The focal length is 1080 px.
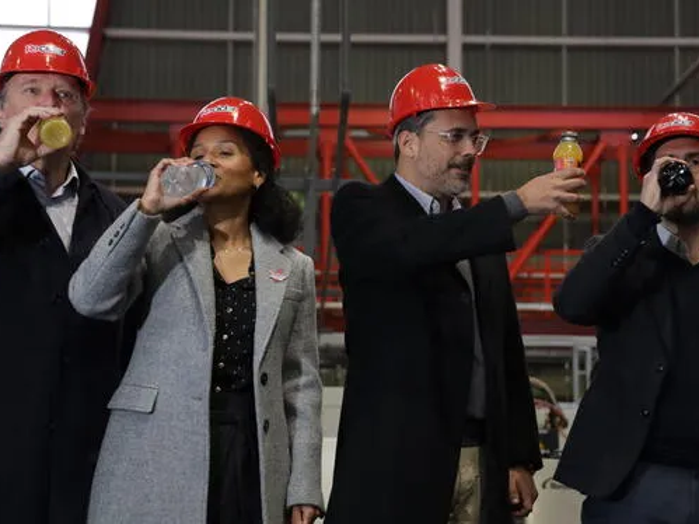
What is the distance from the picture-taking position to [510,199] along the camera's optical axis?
2602mm

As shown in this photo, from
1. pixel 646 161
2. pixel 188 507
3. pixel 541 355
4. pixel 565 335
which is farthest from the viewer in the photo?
pixel 541 355

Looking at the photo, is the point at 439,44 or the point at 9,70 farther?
the point at 439,44

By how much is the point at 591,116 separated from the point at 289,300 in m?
9.76

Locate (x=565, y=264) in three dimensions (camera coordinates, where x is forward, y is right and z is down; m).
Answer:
(15.16, 3.04, 0.03)

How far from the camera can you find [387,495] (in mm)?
2696

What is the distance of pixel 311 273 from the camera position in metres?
3.07

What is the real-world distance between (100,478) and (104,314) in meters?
0.41

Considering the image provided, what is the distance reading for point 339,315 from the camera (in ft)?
41.3

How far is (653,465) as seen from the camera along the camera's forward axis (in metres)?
2.90

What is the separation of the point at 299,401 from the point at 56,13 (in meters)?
15.2

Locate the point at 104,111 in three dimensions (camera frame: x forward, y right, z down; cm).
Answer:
(1280, -291, -179)

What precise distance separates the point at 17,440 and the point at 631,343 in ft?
5.38

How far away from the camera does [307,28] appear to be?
16820 mm

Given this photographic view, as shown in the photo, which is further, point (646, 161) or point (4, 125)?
point (646, 161)

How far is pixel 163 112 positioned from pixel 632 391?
10.2m

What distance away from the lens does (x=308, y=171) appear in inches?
330

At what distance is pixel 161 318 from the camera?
2772 mm

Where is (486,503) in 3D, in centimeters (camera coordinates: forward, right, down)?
(276, 35, 62)

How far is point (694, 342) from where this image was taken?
296 centimetres

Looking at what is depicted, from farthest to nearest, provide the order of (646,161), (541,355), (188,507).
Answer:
(541,355) → (646,161) → (188,507)

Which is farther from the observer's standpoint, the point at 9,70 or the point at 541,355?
the point at 541,355

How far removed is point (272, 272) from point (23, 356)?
0.68 metres
